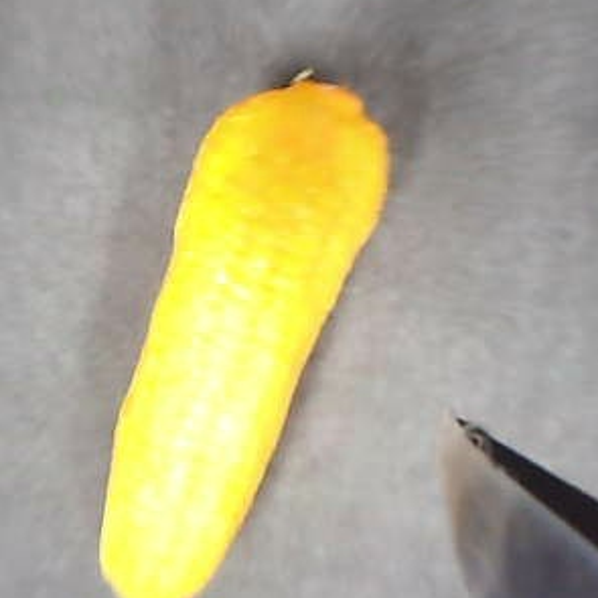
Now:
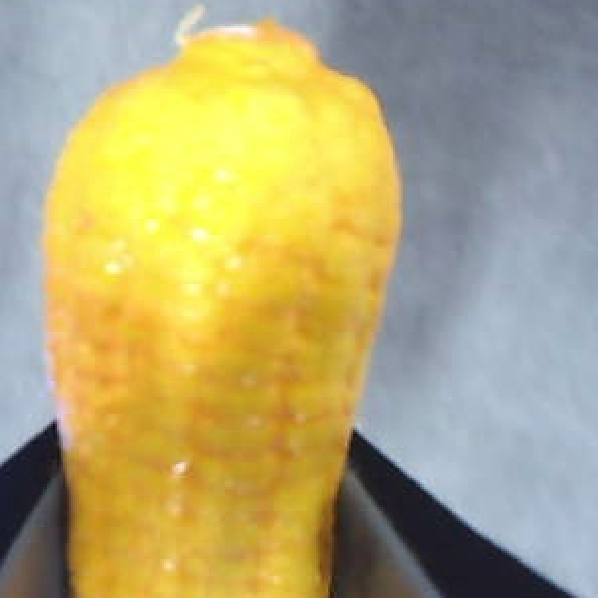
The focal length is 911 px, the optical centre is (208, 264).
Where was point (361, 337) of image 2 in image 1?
moved
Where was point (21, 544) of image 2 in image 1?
on the gripper
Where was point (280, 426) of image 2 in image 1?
moved
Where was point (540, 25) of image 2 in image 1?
out of view
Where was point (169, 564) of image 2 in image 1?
moved
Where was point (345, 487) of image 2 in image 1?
on the gripper
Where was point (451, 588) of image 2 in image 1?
on the gripper
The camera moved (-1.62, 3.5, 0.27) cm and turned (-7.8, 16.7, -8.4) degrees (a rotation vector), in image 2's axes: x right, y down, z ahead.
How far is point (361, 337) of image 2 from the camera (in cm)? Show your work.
Match in image 1: it moved, so can't triangulate
Estimated depth ≈ 10.5 cm
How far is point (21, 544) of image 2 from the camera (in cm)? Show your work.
Match in image 1: it moves with the camera, so can't triangulate
Estimated depth ≈ 9.6 cm
